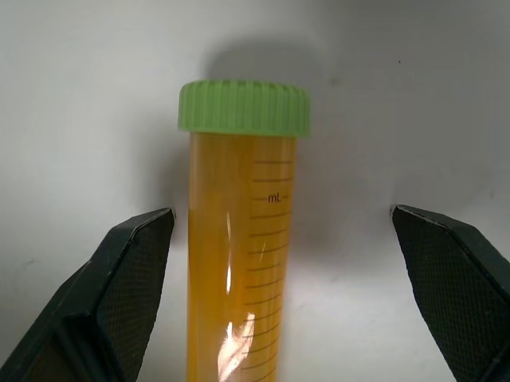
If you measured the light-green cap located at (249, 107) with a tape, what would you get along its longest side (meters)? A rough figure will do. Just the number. 0.03
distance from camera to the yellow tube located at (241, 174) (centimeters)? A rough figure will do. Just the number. 8
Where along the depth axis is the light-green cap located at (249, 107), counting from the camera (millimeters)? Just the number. 72
